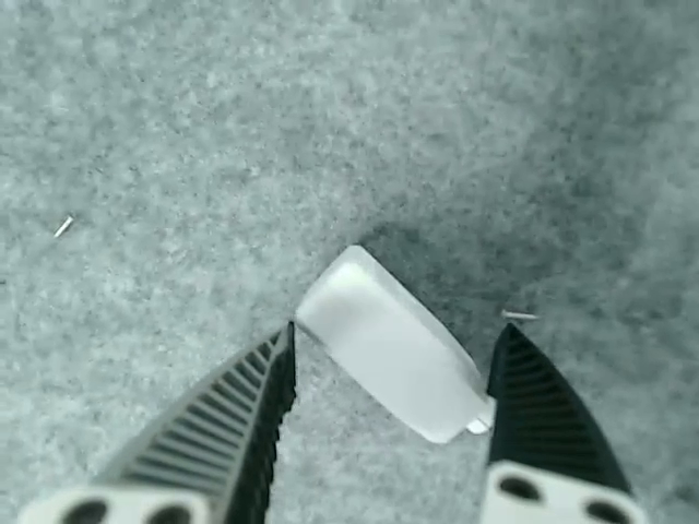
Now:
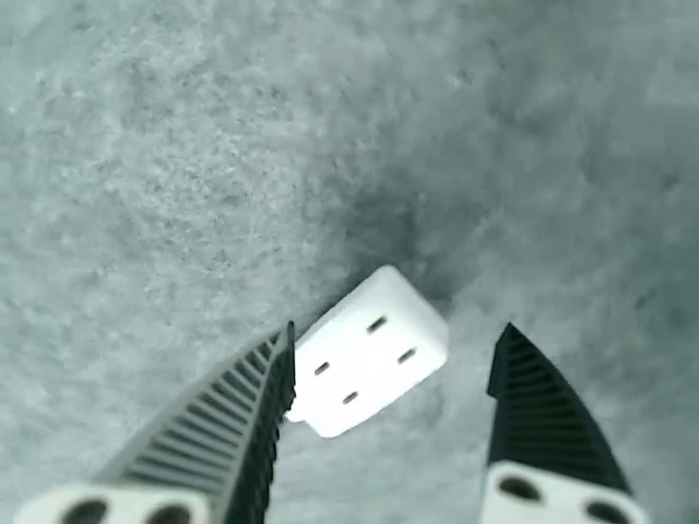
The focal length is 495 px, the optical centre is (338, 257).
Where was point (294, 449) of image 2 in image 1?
[398, 442]
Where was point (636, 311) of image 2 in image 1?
out of view
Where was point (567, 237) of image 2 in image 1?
out of view
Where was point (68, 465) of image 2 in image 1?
[123, 389]
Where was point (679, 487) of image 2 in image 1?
out of view
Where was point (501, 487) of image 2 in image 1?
on the gripper
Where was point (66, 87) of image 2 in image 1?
out of view
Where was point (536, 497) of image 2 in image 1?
on the gripper
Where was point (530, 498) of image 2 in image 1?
on the gripper
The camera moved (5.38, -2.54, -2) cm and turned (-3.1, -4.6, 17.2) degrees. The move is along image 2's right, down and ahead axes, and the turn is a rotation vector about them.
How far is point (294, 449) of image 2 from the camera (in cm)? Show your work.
Same point in image 1: (398, 442)
Lens distortion: small
Without the rotation = (398, 442) rotated by (3.1, 4.6, -17.2) degrees = (485, 384)
Disparity in x = 485 - 294 = 191 px
Pixels from centre = 485 - 338 = 147 px
Depth = (focal length * move right - pixels from centre * move ahead) / disparity = (495 * 5.38 - 147 * (-2)) / 191 = (2663.1 - (-294)) / 191 = 2957.1 / 191 = 15.5 cm
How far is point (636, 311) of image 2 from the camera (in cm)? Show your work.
Same point in image 1: out of view, so can't triangulate
Depth ~ 14.1 cm
